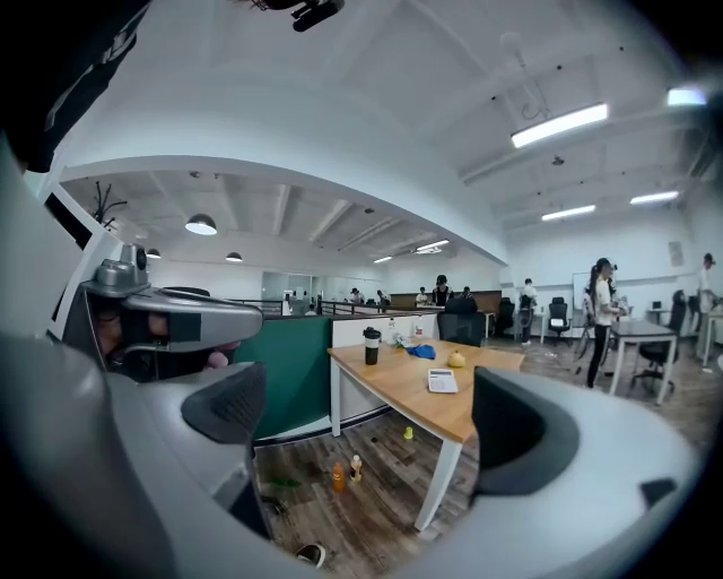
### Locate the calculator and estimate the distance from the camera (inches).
(443, 381), 24.8 inches

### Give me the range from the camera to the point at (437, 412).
18.0 inches

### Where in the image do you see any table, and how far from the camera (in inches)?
(391, 378), 28.8 inches

